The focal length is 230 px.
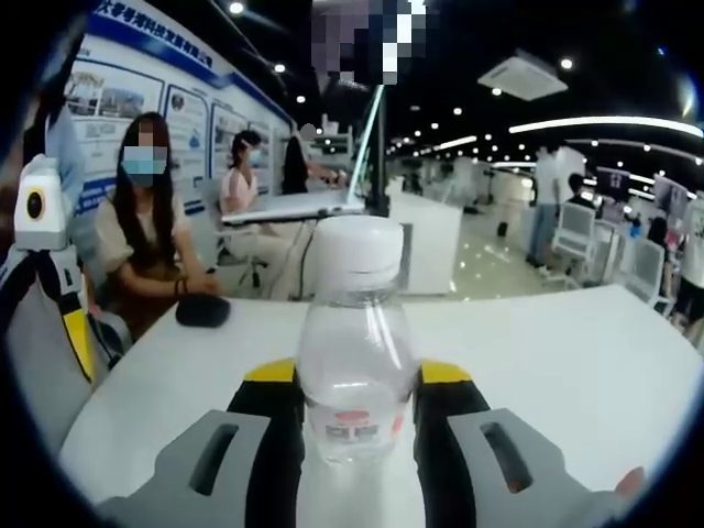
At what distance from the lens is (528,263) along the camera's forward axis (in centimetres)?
271.1

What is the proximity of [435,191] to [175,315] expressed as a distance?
4772mm

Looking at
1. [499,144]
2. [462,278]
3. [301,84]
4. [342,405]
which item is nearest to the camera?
[342,405]

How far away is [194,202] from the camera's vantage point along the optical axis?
177.7 cm

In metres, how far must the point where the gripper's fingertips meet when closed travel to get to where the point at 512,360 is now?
0.219

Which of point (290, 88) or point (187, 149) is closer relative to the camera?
point (187, 149)

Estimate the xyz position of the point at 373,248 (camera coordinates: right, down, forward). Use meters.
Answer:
(0.005, -0.004, 0.074)

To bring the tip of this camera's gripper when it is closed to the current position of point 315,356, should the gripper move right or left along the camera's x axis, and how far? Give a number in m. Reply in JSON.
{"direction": "left", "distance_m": 0.027}

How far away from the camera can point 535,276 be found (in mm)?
2303

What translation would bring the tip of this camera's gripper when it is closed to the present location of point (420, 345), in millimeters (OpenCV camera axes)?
(67, 52, 141)

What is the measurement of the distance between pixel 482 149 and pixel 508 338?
16.774ft

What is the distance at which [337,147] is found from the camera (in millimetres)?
4171

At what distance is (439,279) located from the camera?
72.63 inches

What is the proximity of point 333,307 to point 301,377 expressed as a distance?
35 millimetres

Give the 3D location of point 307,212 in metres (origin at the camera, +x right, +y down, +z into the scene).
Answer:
(-0.087, -0.080, 0.394)

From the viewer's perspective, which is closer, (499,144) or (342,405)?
(342,405)

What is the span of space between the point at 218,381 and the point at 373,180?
527mm

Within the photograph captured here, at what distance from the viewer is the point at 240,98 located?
2.231 m

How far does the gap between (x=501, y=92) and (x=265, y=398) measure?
401.7 centimetres

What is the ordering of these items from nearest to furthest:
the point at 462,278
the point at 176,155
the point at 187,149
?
the point at 176,155, the point at 187,149, the point at 462,278

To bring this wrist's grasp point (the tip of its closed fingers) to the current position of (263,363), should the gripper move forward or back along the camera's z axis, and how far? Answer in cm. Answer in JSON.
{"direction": "forward", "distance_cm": 10.2}

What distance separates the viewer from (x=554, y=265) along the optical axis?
2174 mm

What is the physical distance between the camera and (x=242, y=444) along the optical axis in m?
0.044

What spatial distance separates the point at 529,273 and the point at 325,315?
3.226 meters

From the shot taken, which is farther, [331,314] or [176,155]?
[176,155]

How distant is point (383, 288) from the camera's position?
7.9 cm

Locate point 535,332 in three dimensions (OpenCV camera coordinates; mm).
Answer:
(273, 113, 270)
